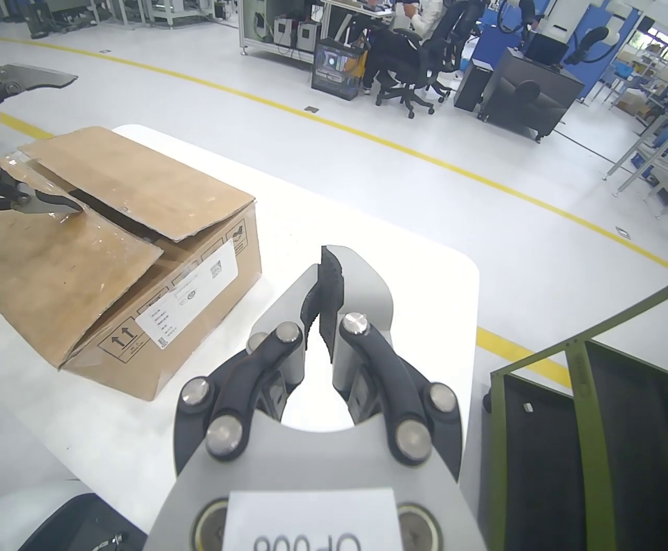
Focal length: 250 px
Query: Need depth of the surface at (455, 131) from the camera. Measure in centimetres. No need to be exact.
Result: roughly 241 cm
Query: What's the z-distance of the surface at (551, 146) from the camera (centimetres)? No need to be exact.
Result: roughly 262 cm
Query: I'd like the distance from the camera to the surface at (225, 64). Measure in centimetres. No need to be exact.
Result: roughly 273 cm
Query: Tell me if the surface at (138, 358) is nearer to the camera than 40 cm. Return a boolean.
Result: true
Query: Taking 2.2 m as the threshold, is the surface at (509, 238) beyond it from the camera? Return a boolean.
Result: false
